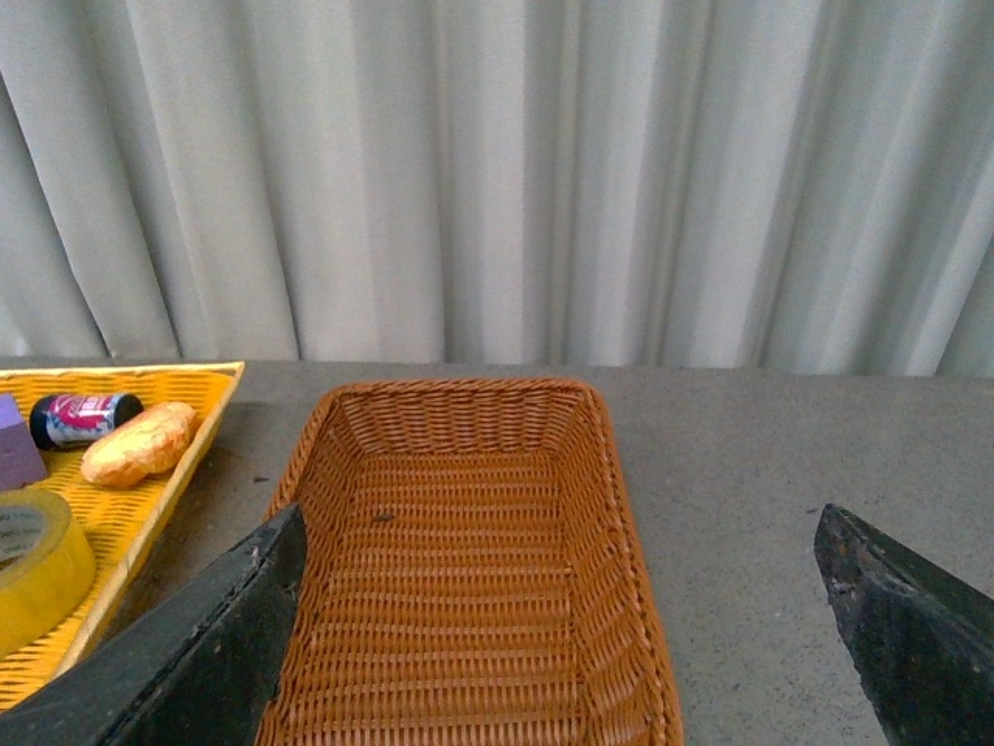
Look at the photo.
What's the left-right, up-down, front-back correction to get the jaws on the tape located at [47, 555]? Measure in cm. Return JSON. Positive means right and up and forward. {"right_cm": -29.6, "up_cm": -22.2, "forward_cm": 20.5}
